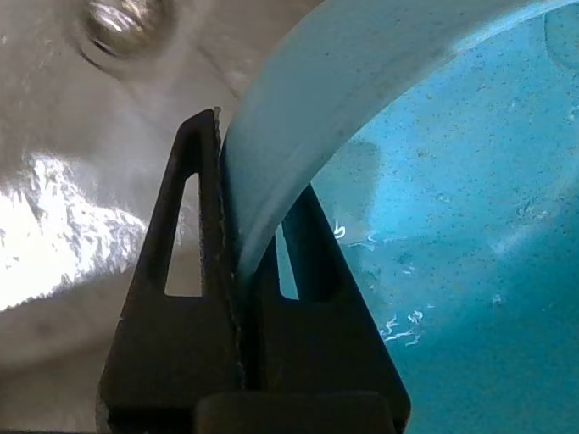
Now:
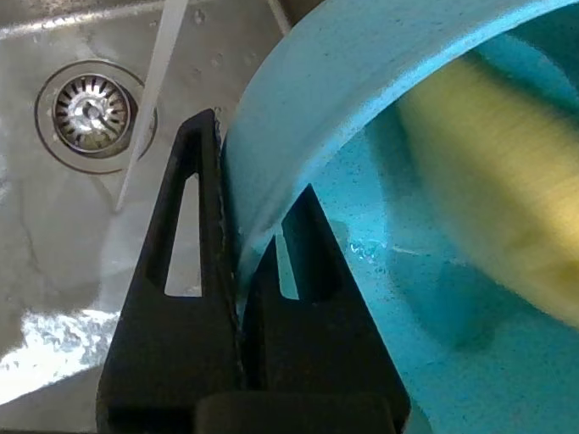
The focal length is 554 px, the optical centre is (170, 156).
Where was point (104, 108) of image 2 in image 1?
[135, 5]
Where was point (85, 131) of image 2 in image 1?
[113, 29]
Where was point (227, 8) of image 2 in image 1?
out of view
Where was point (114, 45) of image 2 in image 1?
out of view
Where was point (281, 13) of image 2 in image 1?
out of view
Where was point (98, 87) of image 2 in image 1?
out of view
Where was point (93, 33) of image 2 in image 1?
out of view
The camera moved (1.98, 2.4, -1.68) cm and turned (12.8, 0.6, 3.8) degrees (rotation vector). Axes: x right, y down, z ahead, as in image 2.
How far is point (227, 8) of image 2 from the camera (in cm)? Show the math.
Same point in image 1: out of view, so can't triangulate
Estimated depth ≈ 58.8 cm
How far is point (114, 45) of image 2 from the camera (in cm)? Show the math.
Same point in image 1: out of view, so can't triangulate
Estimated depth ≈ 55.0 cm
